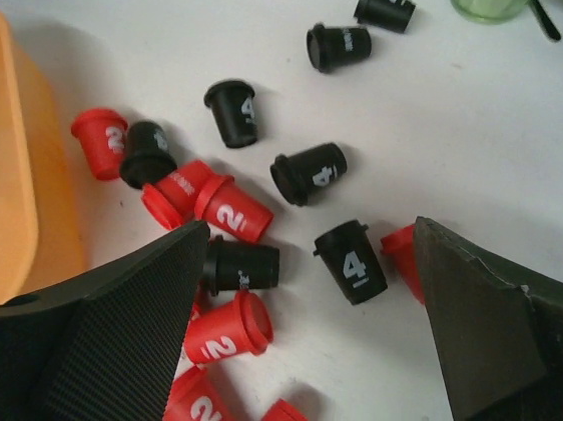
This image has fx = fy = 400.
<question>In which direction and by how much should the end effector translate sideways to align with the black-lidded cup at column 344, row 248 (millimeters)? Roughly is fine.</question>
<answer>24 to the right</answer>
<question>How far forward is the black-lidded cup at column 344, row 248, measured from the fingertips along where the gripper points (millimeters)? Roughly is fine. Just the number.</question>
<answer>31</answer>
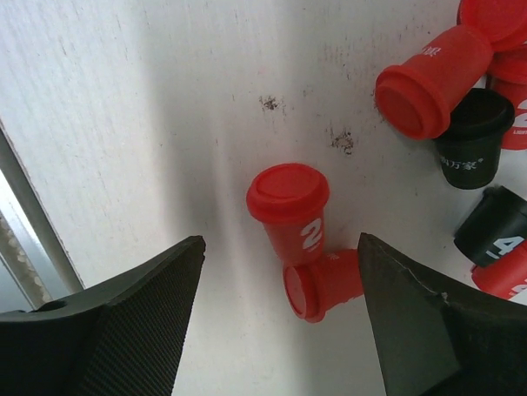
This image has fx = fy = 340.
<question>In which direction and by how much should the end effector translate sideways to align with the cup at column 418, row 92 (millimeters)? Roughly is fine.</question>
<answer>59 to the right</answer>
<question>How far forward is the cup at column 418, row 92, measured from the fingertips along where the gripper points (millimeters)? Roughly is fine. Just the number.</question>
<answer>36</answer>
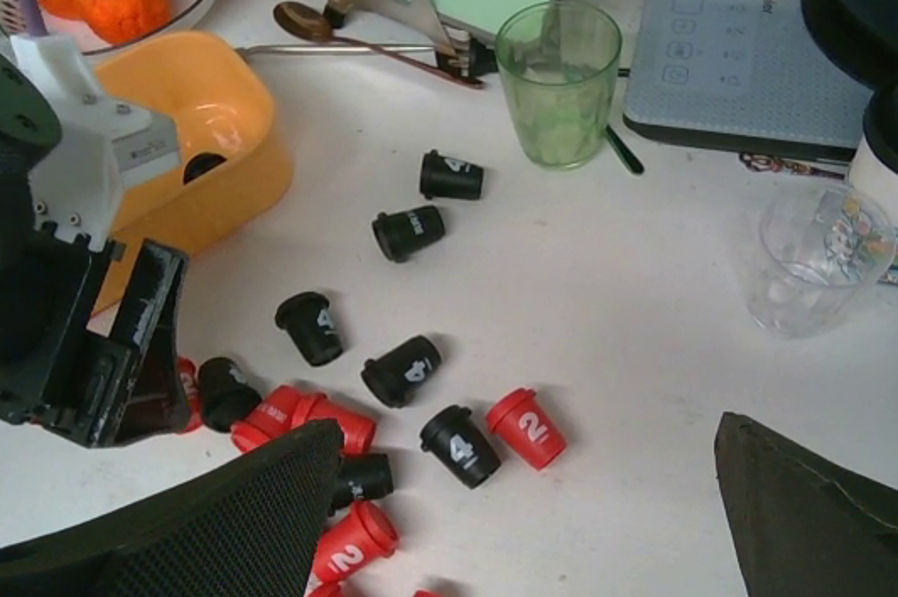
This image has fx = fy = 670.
<question>In which direction and by how much should the end effector translate sideways to align with the green cup (millimeters)? Roughly is fine.</question>
<answer>28 to the right</answer>
<question>How far forward is the green cup, measured from the fingertips along where the gripper points (millimeters)? Roughly is fine. Just the number.</question>
<answer>392</answer>
